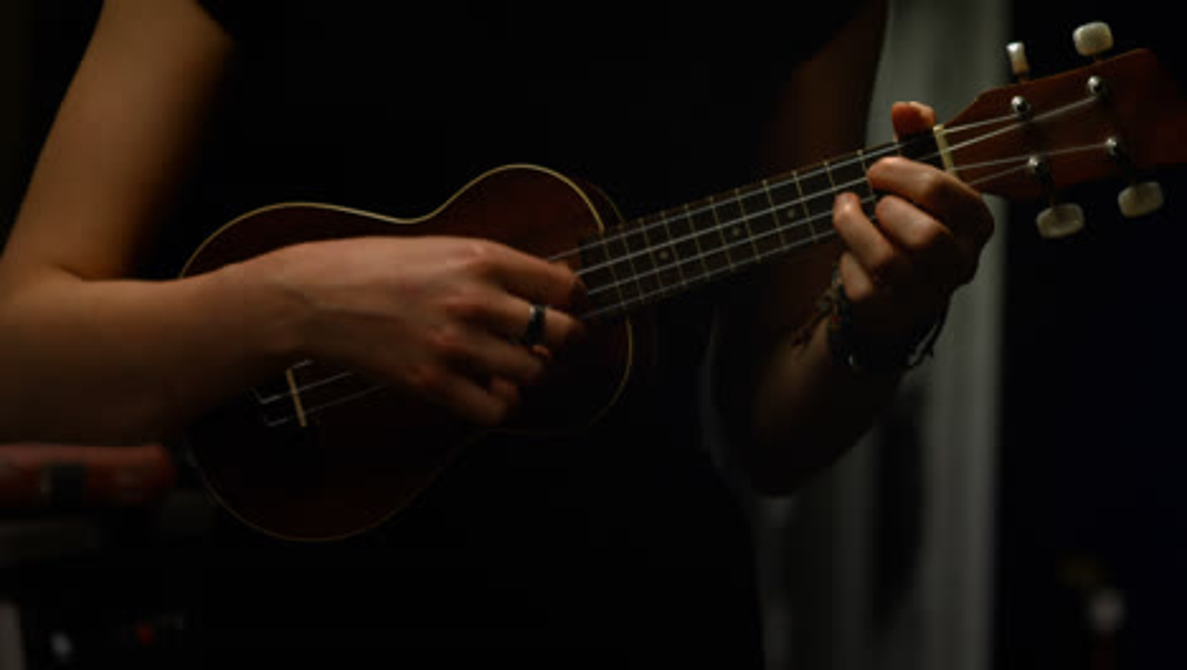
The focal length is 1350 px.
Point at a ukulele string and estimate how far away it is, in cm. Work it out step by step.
Location: (721, 249)
Opposite edges: (257, 402), (1086, 105)
Size in the image = sqrt((1086 - 257)^2 + (402 - 105)^2) = 881 px
Real size: about 42.6 cm
Distance = focal length * real size / size in the image = 1350 * 42.6 / 881 = 65.3 cm
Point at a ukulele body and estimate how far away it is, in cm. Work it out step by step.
Location: (371, 425)
Opposite edges: (219, 496), (615, 211)
Size in the image = sqrt((615 - 219)^2 + (496 - 211)^2) = 488 px
Real size: about 25.2 cm
Distance = focal length * real size / size in the image = 1350 * 25.2 / 488 = 69.7 cm
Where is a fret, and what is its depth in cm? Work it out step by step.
Location: (663, 252)
Opposite edges: (653, 216), (670, 288)
Size in the image = sqrt((670 - 653)^2 + (288 - 216)^2) = 74 px
Real size: about 3.7 cm
Distance = focal length * real size / size in the image = 1350 * 3.7 / 74 = 67.5 cm
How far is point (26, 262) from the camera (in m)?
0.653
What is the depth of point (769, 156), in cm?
74.4
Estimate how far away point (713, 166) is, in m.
0.738
